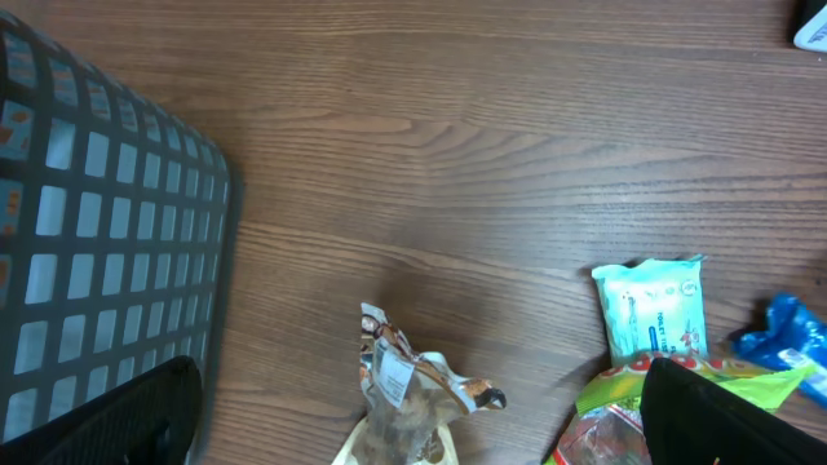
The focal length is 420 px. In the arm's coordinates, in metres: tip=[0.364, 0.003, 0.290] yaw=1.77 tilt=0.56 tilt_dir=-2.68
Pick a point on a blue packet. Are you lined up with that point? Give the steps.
Blue packet: at (782, 348)
Where the gripper would land: (466, 298)
Error right in the image ≈ 0.234 m
Error up in the image ≈ -0.031 m
Image right, in the arm's axes = (cos(yaw), sin(yaw)) = (cos(1.77), sin(1.77)) = (-0.198, 0.980)
Image up, in the arm's axes = (-sin(yaw), cos(yaw)) = (-0.980, -0.198)
Move = error right * image right + error up * image up = 0.234 * (-0.198, 0.980) + (-0.031) * (-0.980, -0.198) = (-0.016, 0.235) m
New position = tip + move = (0.364, 0.003) + (-0.016, 0.235) = (0.348, 0.238) m
Distance to move = sqrt((-0.016)^2 + 0.235^2) = 0.236 m
Lined up (within 0.02 m)? 0.236 >= 0.02, so no
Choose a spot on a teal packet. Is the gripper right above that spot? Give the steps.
Teal packet: at (650, 292)
Where the gripper would land: (466, 298)
Error right in the image ≈ 0.144 m
Error up in the image ≈ 0.009 m
Image right, in the arm's axes = (cos(yaw), sin(yaw)) = (cos(1.77), sin(1.77)) = (-0.198, 0.980)
Image up, in the arm's axes = (-sin(yaw), cos(yaw)) = (-0.980, -0.198)
Move = error right * image right + error up * image up = 0.144 * (-0.198, 0.980) + 0.009 * (-0.980, -0.198) = (-0.037, 0.139) m
New position = tip + move = (0.364, 0.003) + (-0.037, 0.139) = (0.327, 0.142) m
Distance to move = sqrt((-0.037)^2 + 0.139^2) = 0.144 m
Lined up (within 0.02 m)? 0.144 >= 0.02, so no
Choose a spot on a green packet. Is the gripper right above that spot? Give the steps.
Green packet: at (765, 386)
Where the gripper would land: (466, 298)
Error right in the image ≈ 0.193 m
Error up in the image ≈ -0.048 m
Image right, in the arm's axes = (cos(yaw), sin(yaw)) = (cos(1.77), sin(1.77)) = (-0.198, 0.980)
Image up, in the arm's axes = (-sin(yaw), cos(yaw)) = (-0.980, -0.198)
Move = error right * image right + error up * image up = 0.193 * (-0.198, 0.980) + (-0.048) * (-0.980, -0.198) = (0.009, 0.199) m
New position = tip + move = (0.364, 0.003) + (0.009, 0.199) = (0.373, 0.202) m
Distance to move = sqrt(0.009^2 + 0.199^2) = 0.199 m
Lined up (within 0.02 m)? 0.199 >= 0.02, so no
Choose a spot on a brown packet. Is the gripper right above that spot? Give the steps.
Brown packet: at (403, 444)
Where the gripper would land: (466, 298)
Error right in the image ≈ -0.045 m
Error up in the image ≈ -0.107 m
Image right, in the arm's axes = (cos(yaw), sin(yaw)) = (cos(1.77), sin(1.77)) = (-0.198, 0.980)
Image up, in the arm's axes = (-sin(yaw), cos(yaw)) = (-0.980, -0.198)
Move = error right * image right + error up * image up = -0.045 * (-0.198, 0.980) + (-0.107) * (-0.980, -0.198) = (0.114, -0.023) m
New position = tip + move = (0.364, 0.003) + (0.114, -0.023) = (0.478, -0.020) m
Distance to move = sqrt(0.114^2 + (-0.023)^2) = 0.116 m
Lined up (within 0.02 m)? 0.116 >= 0.02, so no
